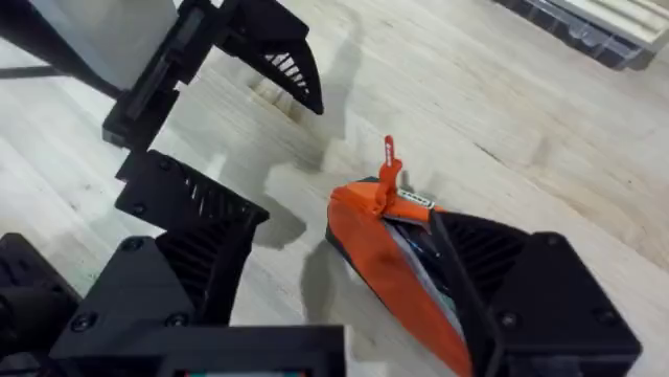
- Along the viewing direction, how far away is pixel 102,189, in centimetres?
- approximately 42.8 centimetres
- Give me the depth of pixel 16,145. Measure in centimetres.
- approximately 45.5 centimetres
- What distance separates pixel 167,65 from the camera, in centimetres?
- approximately 22.7 centimetres
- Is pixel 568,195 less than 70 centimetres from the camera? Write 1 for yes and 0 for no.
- 1
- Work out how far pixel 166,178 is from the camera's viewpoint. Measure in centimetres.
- approximately 23.6 centimetres
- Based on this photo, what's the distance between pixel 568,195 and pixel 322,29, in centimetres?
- approximately 30.1 centimetres
